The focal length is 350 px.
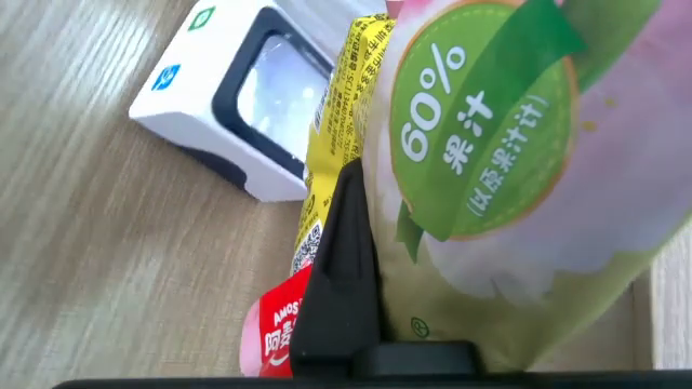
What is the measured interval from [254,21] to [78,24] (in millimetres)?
95

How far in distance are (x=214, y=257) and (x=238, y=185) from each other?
59 mm

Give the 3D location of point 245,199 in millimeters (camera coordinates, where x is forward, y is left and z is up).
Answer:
(296, 83, -7)

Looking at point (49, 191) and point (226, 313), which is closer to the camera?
point (49, 191)

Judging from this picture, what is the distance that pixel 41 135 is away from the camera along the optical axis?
18.2 centimetres

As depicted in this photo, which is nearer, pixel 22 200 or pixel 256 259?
pixel 22 200

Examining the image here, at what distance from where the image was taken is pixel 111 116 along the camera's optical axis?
20.9 cm

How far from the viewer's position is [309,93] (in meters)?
0.257

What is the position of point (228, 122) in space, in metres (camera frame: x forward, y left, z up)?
(0.204, 0.068, 0.040)

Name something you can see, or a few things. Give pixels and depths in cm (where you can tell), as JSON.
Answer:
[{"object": "packet", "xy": [497, 195]}, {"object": "scanner", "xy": [243, 108], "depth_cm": 21.3}]

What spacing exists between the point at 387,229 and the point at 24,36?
21.6 centimetres

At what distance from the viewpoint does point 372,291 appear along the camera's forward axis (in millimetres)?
75

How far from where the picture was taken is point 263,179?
0.827 feet

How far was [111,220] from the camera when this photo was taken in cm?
21.2

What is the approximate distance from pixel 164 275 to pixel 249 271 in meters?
0.075

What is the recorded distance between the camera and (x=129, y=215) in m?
0.220

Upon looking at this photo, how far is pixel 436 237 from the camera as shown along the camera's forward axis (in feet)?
0.211

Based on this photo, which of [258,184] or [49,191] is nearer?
[49,191]
